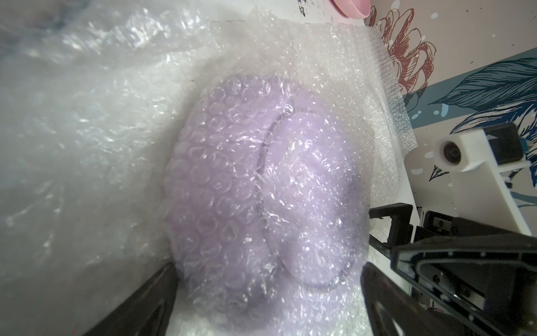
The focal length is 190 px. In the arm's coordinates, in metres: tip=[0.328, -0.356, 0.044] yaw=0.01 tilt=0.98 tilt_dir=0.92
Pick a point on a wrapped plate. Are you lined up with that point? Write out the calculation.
Wrapped plate: pixel (261, 189)
Spot straight below the gripper: (267, 270)
Error right in the image: about -0.007 m
Error up in the image: about 0.037 m
Image right, in the arm's axes = (cos(yaw), sin(yaw)) = (cos(0.01), sin(0.01)) = (1.000, 0.010)
Image up, in the arm's axes = (-sin(yaw), cos(yaw)) = (-0.010, 1.000)
Move = error right * image right + error up * image up = -0.007 * (1.000, 0.010) + 0.037 * (-0.010, 1.000) = (-0.007, 0.037) m
Goal = tip + move = (0.328, -0.356) + (-0.007, 0.037) = (0.321, -0.319) m
Length of the move = sqrt((-0.007)^2 + 0.037^2) = 0.038 m
Lined up (within 0.02 m)? 0.038 >= 0.02, so no
